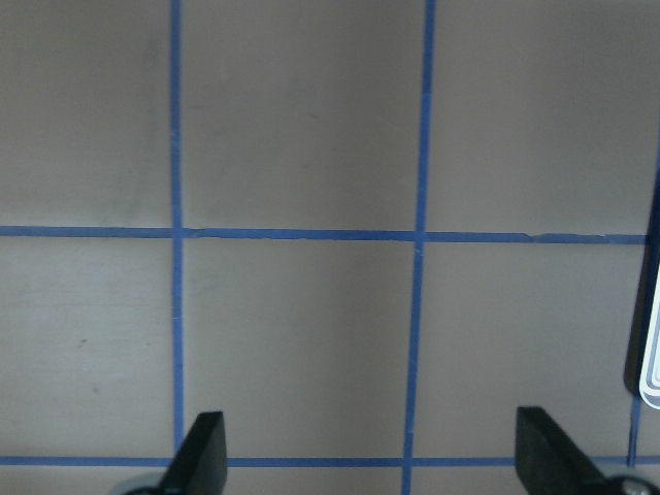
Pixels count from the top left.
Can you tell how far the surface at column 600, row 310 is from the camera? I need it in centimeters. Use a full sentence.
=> The surface at column 600, row 310 has a depth from the camera of 48.1 cm.
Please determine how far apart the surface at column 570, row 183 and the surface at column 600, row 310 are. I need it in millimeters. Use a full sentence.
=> The estimated distance from the surface at column 600, row 310 to the surface at column 570, row 183 is 133 mm.
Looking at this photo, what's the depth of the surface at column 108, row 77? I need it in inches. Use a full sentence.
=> Along the camera's viewing axis, the surface at column 108, row 77 is 17.3 in out.
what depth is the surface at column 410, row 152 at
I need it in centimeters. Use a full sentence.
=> From where the picture was taken, the surface at column 410, row 152 is about 45.5 cm away.
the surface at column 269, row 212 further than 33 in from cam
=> No
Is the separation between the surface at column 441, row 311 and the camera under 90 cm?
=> Yes
